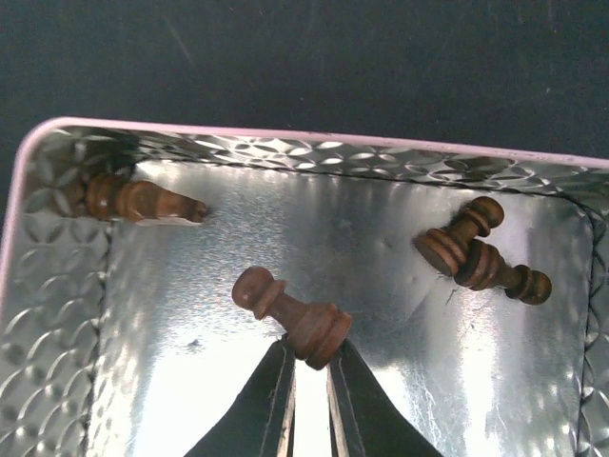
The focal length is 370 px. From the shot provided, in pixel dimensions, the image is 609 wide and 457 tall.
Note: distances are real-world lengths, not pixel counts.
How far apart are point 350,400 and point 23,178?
98mm

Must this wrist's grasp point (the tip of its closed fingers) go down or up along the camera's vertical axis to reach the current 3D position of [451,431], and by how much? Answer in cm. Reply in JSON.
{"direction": "down", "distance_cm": 3.6}

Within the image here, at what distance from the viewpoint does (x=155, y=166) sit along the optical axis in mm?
140

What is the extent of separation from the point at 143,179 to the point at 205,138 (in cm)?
5.2

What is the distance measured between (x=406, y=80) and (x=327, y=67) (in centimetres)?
3.0

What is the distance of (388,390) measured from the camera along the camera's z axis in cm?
12.9

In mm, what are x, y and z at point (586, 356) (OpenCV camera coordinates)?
(94, 41, 120)

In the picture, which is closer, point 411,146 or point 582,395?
point 411,146

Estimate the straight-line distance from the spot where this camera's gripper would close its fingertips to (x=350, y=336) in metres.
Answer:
0.039

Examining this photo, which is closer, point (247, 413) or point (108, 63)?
point (247, 413)

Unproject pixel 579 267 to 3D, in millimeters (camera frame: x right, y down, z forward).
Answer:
(94, 13, 123)

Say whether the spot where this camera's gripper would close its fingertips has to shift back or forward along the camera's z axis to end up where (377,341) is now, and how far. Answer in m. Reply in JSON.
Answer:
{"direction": "forward", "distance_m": 0.035}

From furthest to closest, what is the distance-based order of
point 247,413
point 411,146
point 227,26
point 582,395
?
point 227,26
point 582,395
point 411,146
point 247,413

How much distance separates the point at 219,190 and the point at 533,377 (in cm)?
12.7

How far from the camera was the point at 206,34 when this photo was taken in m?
0.145

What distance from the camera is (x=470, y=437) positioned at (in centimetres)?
12.5

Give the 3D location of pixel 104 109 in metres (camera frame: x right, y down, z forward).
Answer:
(-0.079, -0.048, 0.148)

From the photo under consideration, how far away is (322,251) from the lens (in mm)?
134

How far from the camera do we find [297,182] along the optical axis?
135mm

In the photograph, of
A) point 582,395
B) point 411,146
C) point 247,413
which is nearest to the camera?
point 247,413

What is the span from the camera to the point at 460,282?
0.383 ft

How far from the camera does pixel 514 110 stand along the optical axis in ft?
0.431

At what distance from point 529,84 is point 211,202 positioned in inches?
4.81

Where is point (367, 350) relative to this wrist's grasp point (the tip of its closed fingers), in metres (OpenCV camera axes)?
(0.021, 0.009, 0.035)

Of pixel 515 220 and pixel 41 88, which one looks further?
pixel 41 88

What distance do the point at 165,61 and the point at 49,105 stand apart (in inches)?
2.04

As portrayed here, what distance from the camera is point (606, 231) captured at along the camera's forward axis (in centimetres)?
11.7
